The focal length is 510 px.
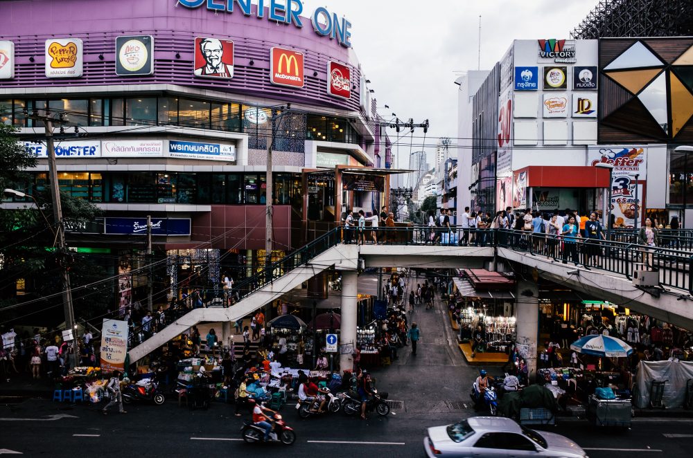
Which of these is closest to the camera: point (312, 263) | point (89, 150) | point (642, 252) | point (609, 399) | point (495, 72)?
point (642, 252)

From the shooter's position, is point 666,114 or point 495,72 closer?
point 666,114

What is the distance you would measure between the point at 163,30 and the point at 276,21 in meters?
6.90

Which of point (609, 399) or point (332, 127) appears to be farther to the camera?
point (332, 127)

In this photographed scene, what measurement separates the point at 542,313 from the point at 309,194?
1514cm

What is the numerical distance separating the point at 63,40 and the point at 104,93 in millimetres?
3982

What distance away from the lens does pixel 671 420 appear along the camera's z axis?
683 inches

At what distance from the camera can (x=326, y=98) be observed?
34.5 metres

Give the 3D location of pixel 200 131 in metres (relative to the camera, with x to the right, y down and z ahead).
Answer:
(-8.88, -5.97, 31.28)

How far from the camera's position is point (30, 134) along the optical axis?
1252 inches

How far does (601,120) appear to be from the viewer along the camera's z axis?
3609 centimetres

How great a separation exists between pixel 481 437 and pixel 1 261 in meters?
23.7

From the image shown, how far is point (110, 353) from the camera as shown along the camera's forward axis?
20.6 m

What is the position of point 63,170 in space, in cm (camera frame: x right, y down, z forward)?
(-1743, -361, 3162)

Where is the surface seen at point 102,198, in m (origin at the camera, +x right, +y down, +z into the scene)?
(-15.04, -1.86, 31.62)

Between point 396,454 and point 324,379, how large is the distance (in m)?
6.55

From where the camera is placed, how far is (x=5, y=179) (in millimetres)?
22203

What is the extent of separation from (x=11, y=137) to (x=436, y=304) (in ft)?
104

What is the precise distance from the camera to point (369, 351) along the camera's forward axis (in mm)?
24625

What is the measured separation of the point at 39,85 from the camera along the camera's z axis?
1246 inches

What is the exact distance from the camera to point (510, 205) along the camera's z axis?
35.8 m

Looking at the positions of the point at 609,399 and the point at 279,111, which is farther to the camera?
the point at 279,111

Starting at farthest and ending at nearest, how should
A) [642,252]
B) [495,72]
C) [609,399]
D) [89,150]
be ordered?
[495,72], [89,150], [609,399], [642,252]
